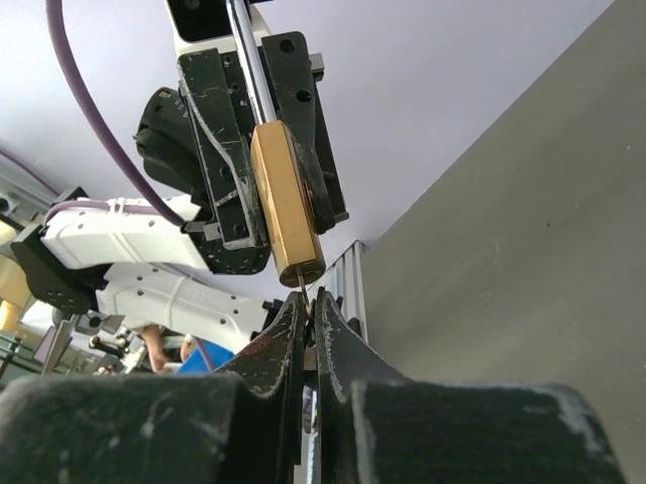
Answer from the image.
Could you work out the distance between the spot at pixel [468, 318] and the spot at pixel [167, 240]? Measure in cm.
31.7 centimetres

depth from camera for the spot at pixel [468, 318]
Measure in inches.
16.7 inches

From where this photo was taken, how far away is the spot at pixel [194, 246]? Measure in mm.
347 millimetres

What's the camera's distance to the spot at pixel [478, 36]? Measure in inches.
22.7 inches

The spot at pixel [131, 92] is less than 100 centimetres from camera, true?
yes

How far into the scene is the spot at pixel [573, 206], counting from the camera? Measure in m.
0.386 metres

